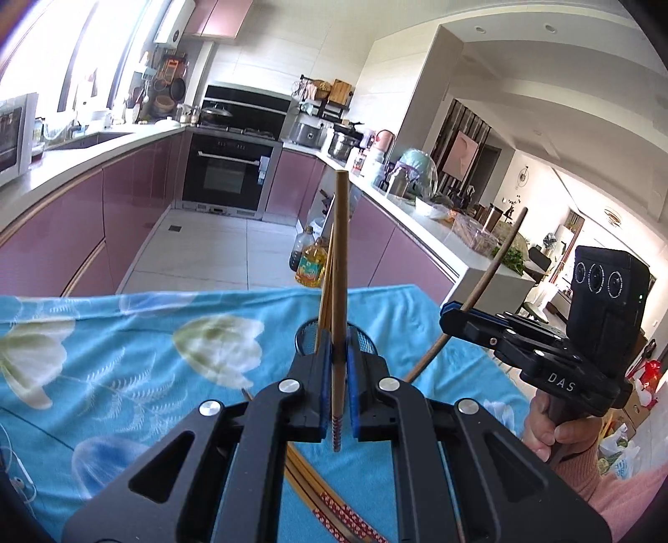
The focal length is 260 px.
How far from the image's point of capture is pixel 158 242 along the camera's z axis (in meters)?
1.558

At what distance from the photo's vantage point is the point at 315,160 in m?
2.226

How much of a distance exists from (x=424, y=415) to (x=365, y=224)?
4.290 feet

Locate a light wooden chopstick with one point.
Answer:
(339, 251)

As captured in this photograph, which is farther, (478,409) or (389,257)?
(389,257)

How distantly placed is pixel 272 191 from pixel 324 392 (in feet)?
7.904

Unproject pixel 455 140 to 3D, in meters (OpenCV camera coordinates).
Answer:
(1.752, -1.909, 3.154)

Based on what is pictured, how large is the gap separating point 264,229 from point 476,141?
3554 mm

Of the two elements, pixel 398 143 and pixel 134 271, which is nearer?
pixel 134 271

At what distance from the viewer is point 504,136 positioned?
3421mm

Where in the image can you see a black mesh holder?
(307, 334)

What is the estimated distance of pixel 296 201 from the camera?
2.427m

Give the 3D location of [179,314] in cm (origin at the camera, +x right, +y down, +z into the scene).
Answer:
(-22.3, 6.3, 31.2)

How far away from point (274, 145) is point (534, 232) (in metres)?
4.790

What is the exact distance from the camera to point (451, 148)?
3225 mm

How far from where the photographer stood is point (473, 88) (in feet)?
7.102

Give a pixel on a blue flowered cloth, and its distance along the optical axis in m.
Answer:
(146, 355), 0.240 m

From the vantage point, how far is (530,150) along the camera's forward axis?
10.567ft

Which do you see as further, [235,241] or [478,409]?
[235,241]

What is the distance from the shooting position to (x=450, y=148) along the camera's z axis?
323.2 cm

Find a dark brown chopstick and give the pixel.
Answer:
(488,273)
